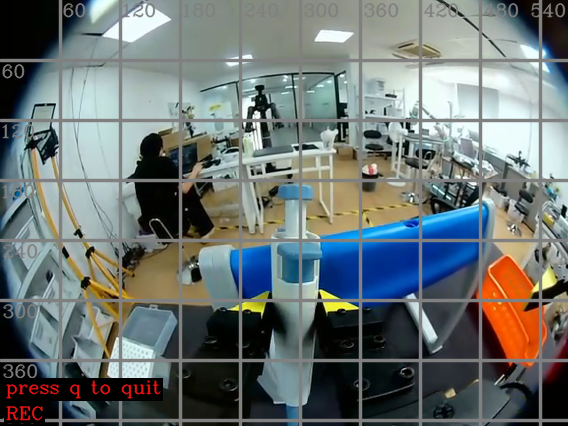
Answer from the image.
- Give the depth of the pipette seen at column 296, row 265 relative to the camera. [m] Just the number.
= 0.08
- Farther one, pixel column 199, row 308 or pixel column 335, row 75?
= pixel column 335, row 75
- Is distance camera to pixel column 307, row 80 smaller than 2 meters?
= No
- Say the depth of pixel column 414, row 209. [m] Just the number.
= 1.98
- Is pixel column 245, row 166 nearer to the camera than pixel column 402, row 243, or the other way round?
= pixel column 402, row 243
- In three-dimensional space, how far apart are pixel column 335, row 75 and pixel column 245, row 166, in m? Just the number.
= 4.82
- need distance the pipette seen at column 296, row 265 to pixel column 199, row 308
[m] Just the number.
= 0.40
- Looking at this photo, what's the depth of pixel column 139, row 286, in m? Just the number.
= 1.35
